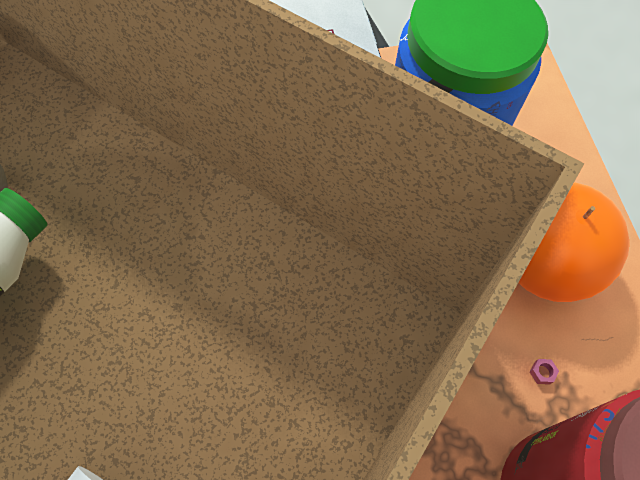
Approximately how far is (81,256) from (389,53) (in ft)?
0.835

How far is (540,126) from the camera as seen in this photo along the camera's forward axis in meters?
0.436

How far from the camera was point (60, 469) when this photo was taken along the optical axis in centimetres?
33.4

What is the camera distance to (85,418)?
0.346 metres

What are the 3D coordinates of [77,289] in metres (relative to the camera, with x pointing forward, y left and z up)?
(0.376, 0.144, -0.029)

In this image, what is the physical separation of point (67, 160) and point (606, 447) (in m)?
0.349

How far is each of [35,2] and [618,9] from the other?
1399 millimetres

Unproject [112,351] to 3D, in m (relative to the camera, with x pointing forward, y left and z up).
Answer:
(0.361, 0.118, -0.064)

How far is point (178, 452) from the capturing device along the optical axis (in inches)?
13.36

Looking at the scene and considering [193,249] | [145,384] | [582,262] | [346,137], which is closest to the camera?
[346,137]

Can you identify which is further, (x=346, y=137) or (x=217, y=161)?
(x=217, y=161)

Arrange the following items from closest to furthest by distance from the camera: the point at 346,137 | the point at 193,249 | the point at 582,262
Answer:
the point at 346,137
the point at 582,262
the point at 193,249

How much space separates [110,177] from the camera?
1.341ft

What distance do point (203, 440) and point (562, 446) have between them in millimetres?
183

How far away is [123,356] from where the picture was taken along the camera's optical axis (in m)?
0.360

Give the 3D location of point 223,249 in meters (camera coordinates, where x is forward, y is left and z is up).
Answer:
(0.389, 0.059, -0.006)

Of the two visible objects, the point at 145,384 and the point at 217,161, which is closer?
the point at 145,384

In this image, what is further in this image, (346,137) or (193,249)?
(193,249)

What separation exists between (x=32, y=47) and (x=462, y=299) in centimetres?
32.9

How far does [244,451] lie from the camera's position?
34.0cm

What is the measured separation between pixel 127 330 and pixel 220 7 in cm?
19.3

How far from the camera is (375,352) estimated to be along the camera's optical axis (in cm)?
36.4

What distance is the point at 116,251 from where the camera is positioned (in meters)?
0.387
